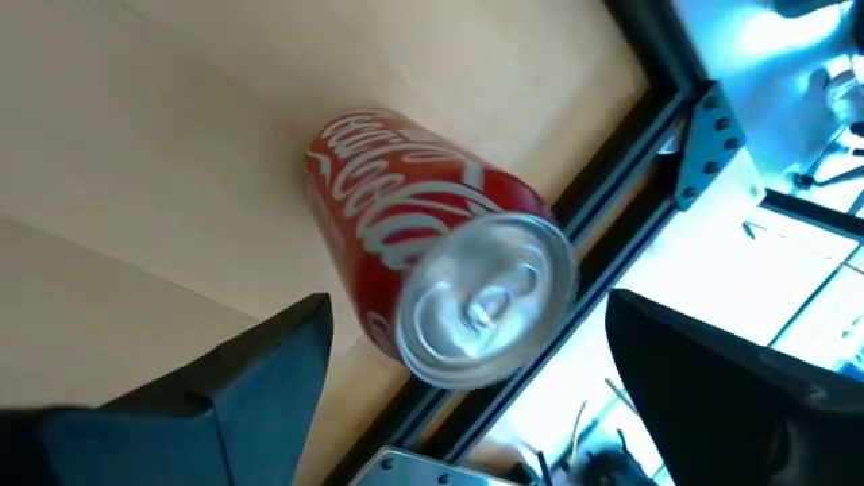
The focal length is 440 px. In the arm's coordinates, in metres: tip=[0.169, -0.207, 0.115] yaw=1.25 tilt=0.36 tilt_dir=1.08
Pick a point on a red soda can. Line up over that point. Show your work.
Red soda can: pixel (432, 285)
Going straight down, the gripper lands at: (465, 308)
Error right in the image ≈ -0.009 m
Error up in the image ≈ 0.009 m
Image right, in the arm's axes = (cos(yaw), sin(yaw)) = (cos(1.25), sin(1.25)) = (0.315, 0.949)
Image up, in the arm's axes = (-sin(yaw), cos(yaw)) = (-0.949, 0.315)
Move = error right · image right + error up · image up = -0.009 · (0.315, 0.949) + 0.009 · (-0.949, 0.315) = (-0.011, -0.006) m
New position = tip + move = (0.169, -0.207) + (-0.011, -0.006) = (0.158, -0.213) m
Length of the move = √((-0.011)² + (-0.006)²) = 0.013 m
Lined up already (within 0.02 m)? 0.013 < 0.02, so yes
